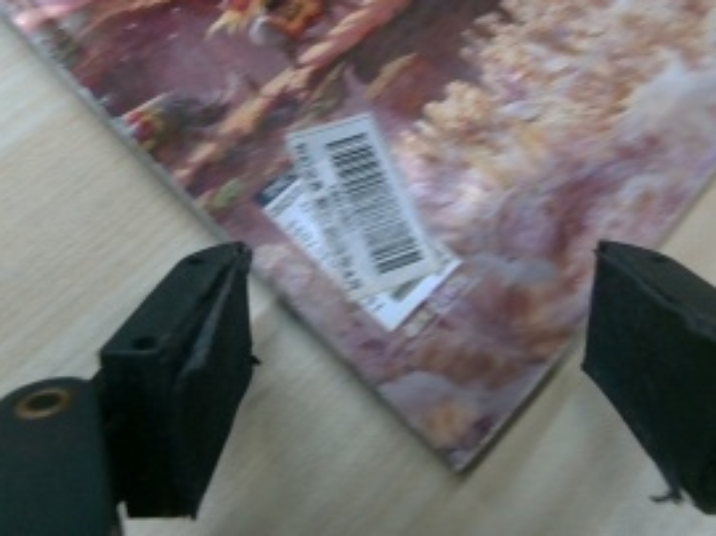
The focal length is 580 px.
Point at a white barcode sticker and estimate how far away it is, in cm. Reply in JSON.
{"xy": [377, 245], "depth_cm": 11.3}
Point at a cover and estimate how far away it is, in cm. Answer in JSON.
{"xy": [436, 99], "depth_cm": 12.9}
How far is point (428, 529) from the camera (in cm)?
9.9
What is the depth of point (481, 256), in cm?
11.3
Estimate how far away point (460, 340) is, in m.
0.106
